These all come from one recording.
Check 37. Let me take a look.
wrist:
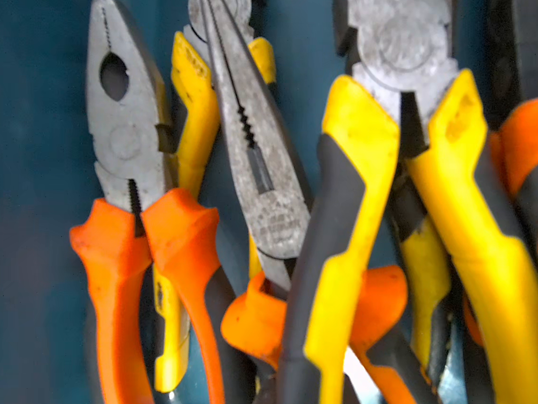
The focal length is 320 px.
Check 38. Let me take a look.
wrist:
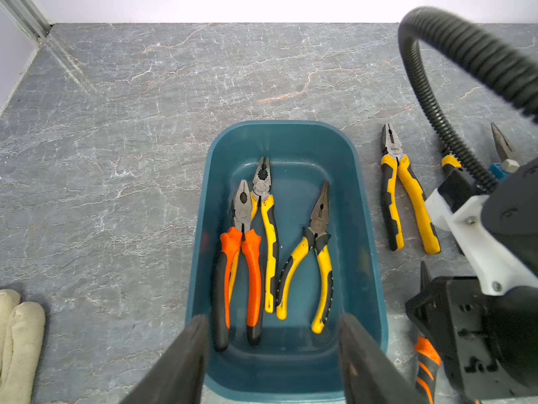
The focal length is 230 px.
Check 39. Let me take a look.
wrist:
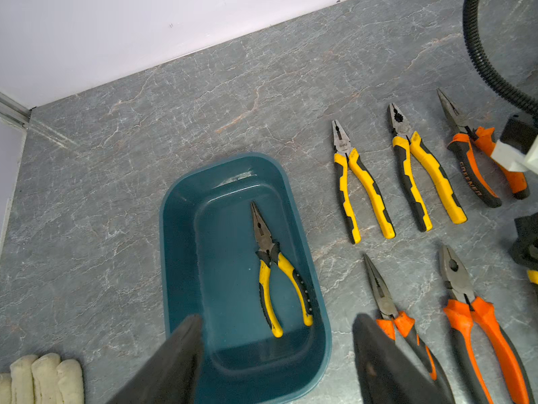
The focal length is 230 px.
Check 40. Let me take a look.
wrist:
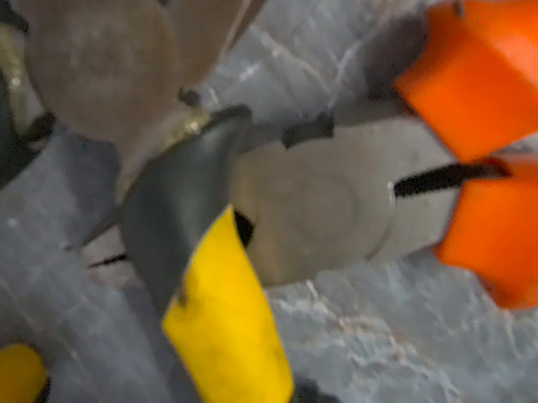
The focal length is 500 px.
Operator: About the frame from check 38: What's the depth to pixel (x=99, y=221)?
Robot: approx. 28.8cm
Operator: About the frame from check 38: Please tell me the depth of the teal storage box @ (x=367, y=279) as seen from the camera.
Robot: approx. 21.1cm
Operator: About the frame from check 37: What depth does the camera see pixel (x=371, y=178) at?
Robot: approx. 6.3cm
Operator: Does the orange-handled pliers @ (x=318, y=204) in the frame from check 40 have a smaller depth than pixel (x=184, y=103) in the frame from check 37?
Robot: yes
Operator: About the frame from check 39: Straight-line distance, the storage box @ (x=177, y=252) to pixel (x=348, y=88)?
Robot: approx. 34.9cm
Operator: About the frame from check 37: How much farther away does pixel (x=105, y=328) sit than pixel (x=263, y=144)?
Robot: approx. 2.9cm
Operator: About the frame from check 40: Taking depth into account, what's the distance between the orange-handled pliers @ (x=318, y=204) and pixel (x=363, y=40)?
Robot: approx. 2.7cm
